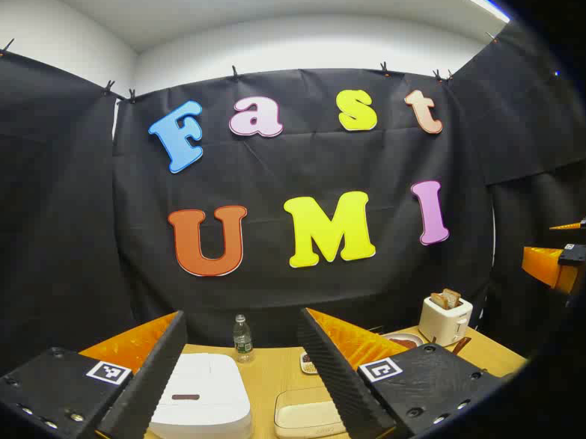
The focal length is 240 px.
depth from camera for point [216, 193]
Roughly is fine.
87 centimetres
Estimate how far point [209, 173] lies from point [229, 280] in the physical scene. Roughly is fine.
47 centimetres
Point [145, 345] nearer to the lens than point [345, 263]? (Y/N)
Y
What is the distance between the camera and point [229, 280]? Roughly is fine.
81 centimetres
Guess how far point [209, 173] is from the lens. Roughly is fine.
87 centimetres
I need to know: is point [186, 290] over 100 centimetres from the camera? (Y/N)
N
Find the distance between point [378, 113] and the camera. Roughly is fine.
90 centimetres
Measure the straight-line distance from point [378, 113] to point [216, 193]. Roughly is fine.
79 centimetres
